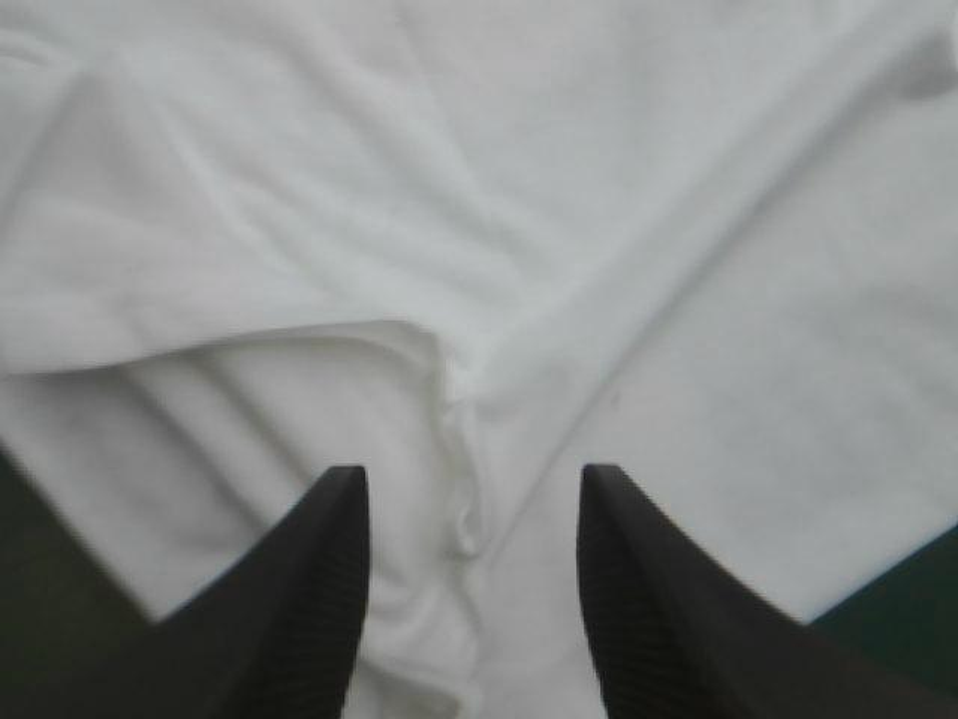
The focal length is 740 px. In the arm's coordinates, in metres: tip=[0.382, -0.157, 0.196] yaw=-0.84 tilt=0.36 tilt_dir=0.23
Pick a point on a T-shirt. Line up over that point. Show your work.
T-shirt: at (464, 405)
Spot straight below the gripper: (412, 407)
Error right in the picture: about 0.017 m
Error up in the picture: about 0.001 m
Picture right, in the arm's axes = (cos(yaw), sin(yaw)) = (cos(-0.84), sin(-0.84)) = (0.667, -0.745)
Picture up, in the arm's axes = (-sin(yaw), cos(yaw)) = (0.745, 0.667)
Move = error right * picture right + error up * picture up = 0.017 * (0.667, -0.745) + 0.001 * (0.745, 0.667) = (0.012, -0.012) m
New position = tip + move = (0.382, -0.157) + (0.012, -0.012) = (0.394, -0.169) m
Distance to move = sqrt(0.012^2 + (-0.012)^2) = 0.017 m
Lined up to begin with (within 0.02 m)? 0.017 < 0.02, so yes
